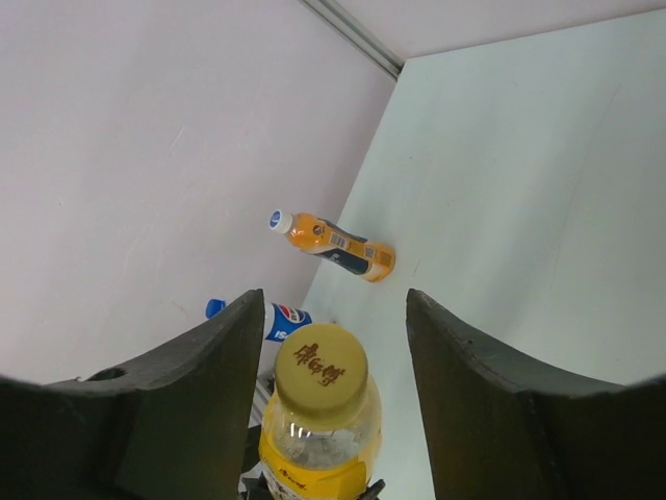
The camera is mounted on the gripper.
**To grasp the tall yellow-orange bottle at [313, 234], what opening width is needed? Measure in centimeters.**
roughly 5.0 cm

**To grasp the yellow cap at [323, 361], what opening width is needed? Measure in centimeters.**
roughly 2.9 cm

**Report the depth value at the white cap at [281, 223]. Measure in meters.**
roughly 0.554 m

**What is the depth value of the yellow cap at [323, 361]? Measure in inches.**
roughly 5.1 in

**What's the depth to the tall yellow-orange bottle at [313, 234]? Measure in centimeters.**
roughly 56.9 cm

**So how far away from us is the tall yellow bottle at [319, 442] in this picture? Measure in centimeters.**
roughly 14.9 cm

